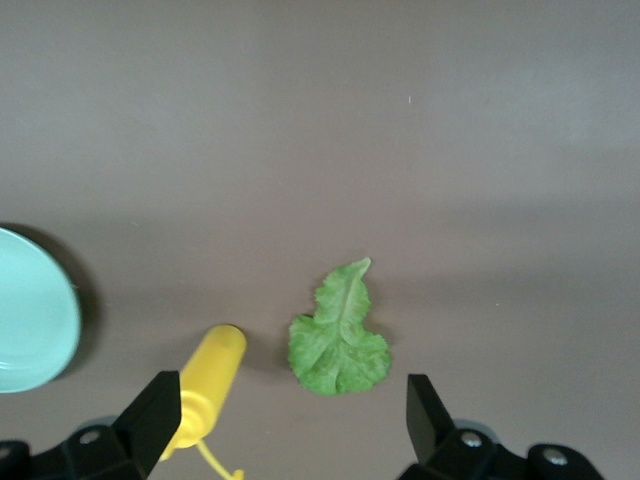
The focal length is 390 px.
**Which way does the leaf slide in the picture if it's pulled away from the yellow squeeze bottle at (207, 375), left or right?**
right

**If you traced a finger across the picture starting from its left side, would it hit the yellow squeeze bottle at (207, 375) after the leaf?**
no

**Suppose I mirror this picture across its vertical axis. Would the mint-green plate at (38, 300) then appear on the left or right?**
right

